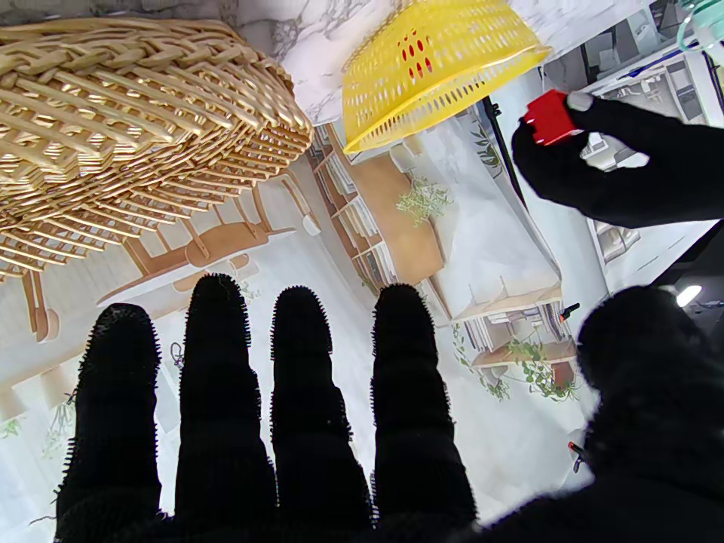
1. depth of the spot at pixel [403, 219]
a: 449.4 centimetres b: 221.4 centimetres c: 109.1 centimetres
c
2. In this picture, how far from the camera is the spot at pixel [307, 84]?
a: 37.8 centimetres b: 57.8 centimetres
a
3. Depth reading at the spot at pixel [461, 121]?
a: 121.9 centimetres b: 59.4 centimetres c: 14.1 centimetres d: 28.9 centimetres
a
